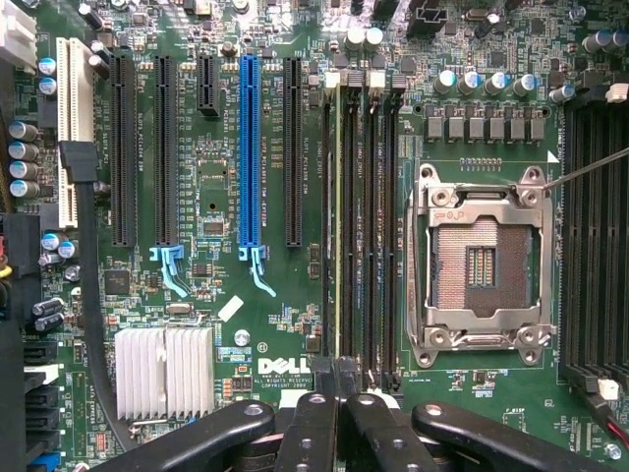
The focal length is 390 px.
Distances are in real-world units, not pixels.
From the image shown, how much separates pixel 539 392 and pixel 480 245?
85 millimetres

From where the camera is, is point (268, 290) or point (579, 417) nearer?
point (268, 290)

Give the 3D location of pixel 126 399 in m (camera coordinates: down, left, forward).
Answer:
(0.075, 0.089, 0.181)

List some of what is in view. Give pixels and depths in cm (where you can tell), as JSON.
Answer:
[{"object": "heatsink", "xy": [162, 372], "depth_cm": 18.5}, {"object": "similar green stick", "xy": [339, 226]}, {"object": "empty processor socket", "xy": [482, 260], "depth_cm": 19.5}]

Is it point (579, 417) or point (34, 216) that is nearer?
point (34, 216)

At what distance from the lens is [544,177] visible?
19.8cm

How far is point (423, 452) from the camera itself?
81mm

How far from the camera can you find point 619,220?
0.657 ft

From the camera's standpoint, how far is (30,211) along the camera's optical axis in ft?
0.612

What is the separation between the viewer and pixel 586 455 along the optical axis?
205 millimetres

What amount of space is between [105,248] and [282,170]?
0.096 m

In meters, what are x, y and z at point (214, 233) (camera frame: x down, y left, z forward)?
(-0.004, 0.049, 0.192)

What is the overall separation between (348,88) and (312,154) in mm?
35

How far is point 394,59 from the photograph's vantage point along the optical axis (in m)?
0.193

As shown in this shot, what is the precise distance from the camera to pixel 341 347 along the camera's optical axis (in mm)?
193

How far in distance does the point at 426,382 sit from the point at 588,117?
158 millimetres

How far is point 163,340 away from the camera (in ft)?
0.613
